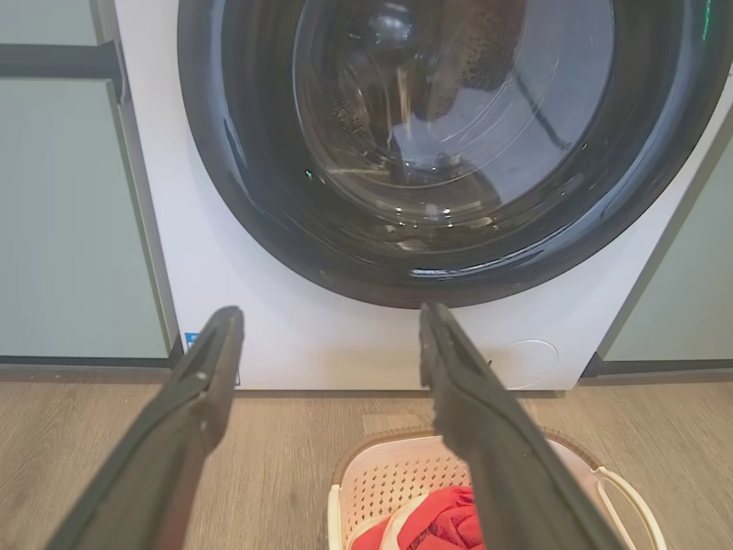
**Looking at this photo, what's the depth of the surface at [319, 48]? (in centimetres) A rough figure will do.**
41 centimeters

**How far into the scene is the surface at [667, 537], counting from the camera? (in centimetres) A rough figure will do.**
60 centimeters

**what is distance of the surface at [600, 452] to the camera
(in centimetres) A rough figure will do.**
69 centimeters

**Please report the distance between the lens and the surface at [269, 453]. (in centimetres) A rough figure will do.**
63 centimeters

